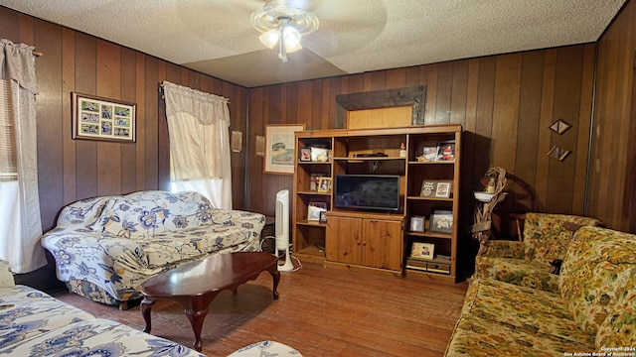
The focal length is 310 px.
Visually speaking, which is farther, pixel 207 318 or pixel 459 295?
pixel 459 295

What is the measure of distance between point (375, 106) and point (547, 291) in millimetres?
2659

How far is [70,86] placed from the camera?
292 centimetres

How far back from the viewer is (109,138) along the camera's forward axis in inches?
127

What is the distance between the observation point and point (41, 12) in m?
2.60

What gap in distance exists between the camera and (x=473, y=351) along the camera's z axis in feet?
4.23

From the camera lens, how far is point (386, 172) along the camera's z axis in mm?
3887

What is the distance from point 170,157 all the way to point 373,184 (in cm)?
248

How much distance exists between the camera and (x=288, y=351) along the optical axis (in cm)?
124

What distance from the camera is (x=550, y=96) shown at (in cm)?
319

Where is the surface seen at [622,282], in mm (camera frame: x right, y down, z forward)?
(1346, 459, 1385)

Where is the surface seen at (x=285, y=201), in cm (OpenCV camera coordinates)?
(-39, 28, 376)

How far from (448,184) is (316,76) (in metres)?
2.23

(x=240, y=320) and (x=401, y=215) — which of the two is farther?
(x=401, y=215)

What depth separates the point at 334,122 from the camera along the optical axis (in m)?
4.28

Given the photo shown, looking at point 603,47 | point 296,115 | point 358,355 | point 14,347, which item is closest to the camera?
point 14,347

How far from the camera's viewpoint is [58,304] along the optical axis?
163 cm

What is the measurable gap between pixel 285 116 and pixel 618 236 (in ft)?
12.7

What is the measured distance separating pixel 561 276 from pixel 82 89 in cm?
423

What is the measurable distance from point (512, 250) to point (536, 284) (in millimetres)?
697

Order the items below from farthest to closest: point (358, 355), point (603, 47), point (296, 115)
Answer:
point (296, 115), point (603, 47), point (358, 355)

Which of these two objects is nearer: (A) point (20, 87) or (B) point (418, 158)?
(A) point (20, 87)

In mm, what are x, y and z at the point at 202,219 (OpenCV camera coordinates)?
(-1354, 482, 3666)
